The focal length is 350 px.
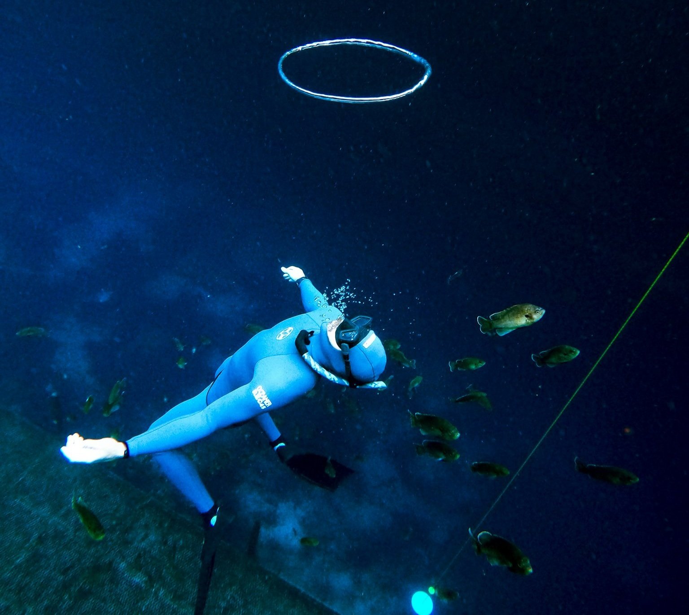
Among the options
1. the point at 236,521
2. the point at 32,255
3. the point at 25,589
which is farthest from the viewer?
the point at 32,255

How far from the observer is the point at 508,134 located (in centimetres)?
586

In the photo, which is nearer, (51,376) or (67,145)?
(51,376)

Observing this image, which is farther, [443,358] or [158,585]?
[443,358]

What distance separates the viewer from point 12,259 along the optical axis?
22.9ft

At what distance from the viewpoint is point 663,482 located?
20.2 feet

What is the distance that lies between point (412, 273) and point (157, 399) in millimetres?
4989

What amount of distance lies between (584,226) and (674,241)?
1.29m

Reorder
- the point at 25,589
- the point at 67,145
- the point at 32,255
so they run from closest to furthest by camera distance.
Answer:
1. the point at 25,589
2. the point at 32,255
3. the point at 67,145

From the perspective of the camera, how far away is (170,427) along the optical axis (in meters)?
2.66

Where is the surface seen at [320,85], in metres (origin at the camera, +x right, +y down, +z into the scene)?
(-0.48, -4.50, 7.14)

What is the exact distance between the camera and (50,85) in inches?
350

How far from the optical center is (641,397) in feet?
20.1

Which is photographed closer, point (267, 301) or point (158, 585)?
point (158, 585)

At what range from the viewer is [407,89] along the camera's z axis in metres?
6.67

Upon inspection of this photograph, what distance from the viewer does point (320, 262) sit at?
713 centimetres

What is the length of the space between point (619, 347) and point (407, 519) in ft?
15.3

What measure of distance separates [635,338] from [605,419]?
152 centimetres

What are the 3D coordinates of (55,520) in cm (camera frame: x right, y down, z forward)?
(-306, 226, 373)

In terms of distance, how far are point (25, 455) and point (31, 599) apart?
185 centimetres

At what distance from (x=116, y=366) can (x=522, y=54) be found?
8282 millimetres

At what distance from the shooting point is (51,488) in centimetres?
402

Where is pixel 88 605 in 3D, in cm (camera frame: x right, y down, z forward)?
(-232, 270, 320)
